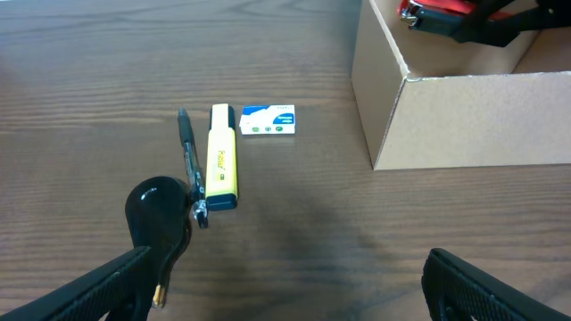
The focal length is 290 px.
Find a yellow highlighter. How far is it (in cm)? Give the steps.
Pixel: (220, 160)
Endpoints: (207, 156), (235, 156)
Apparent span = 235 - 207 = 28 px
Physical span ~ 2.5 cm
Depth = focal length * physical span / apparent span = 290 * 2.5 / 28 = 25.9 cm
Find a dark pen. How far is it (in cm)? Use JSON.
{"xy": [199, 210], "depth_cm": 22.5}
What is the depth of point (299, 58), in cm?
36.8
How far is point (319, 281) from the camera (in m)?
0.20
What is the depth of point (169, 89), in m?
0.34
